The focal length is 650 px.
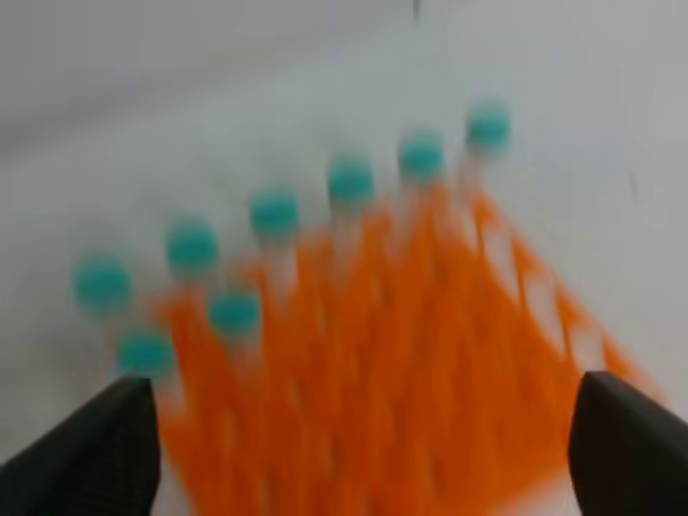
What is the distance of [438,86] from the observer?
1.670 ft

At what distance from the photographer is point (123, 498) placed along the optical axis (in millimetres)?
107

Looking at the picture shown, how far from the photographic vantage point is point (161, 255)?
0.413 metres

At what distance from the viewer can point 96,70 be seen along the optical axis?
1.409 feet

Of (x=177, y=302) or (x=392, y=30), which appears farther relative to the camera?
(x=392, y=30)

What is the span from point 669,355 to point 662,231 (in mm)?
100

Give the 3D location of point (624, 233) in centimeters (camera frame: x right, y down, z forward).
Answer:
(18.9, -1.9, 45.4)

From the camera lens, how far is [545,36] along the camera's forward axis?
55.2 cm

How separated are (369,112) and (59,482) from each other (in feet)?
1.410

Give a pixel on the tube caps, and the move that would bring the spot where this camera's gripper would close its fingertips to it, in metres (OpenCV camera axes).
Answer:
[274, 211], offset (-0.054, -0.064, 0.312)

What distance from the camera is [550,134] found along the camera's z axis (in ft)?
1.627

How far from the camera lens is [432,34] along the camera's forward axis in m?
0.541

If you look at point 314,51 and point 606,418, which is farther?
point 314,51

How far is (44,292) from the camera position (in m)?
0.393

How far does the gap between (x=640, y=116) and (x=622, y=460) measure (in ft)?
1.529

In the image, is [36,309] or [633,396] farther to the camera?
[36,309]

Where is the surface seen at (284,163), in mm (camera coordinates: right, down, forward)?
(-46, -69, 458)

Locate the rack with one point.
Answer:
[409,354]

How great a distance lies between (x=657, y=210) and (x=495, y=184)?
115 mm
